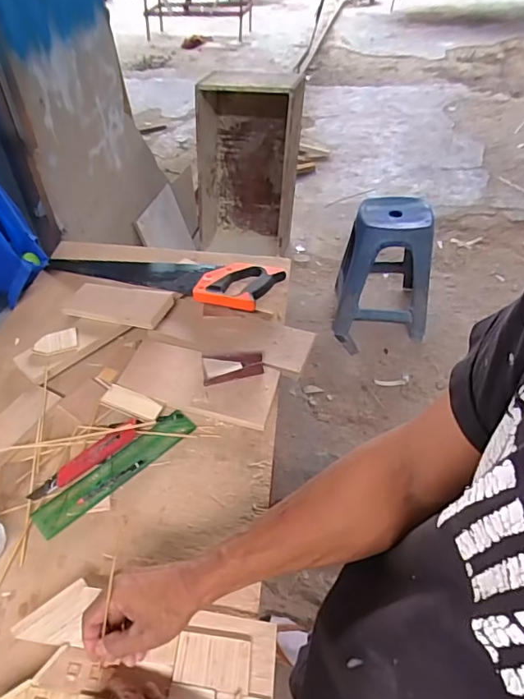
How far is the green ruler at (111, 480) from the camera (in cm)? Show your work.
Endpoints: (37, 529), (187, 417)
Actual size ~ 26.6 cm
Apparent size = sqrt((187 - 37)**2 + (529 - 417)**2) = 187 px
Focal length ~ 480 px
Distance = focal length * actual size / apparent size = 480 * 26.6 / 187 = 68.3 cm
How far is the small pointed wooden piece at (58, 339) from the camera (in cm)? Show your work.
Endpoints: (32, 349), (78, 337)
Actual size ~ 8.2 cm
Apparent size = sqrt((78 - 32)**2 + (349 - 337)**2) = 48 px
Distance = focal length * actual size / apparent size = 480 * 8.2 / 48 = 82.0 cm
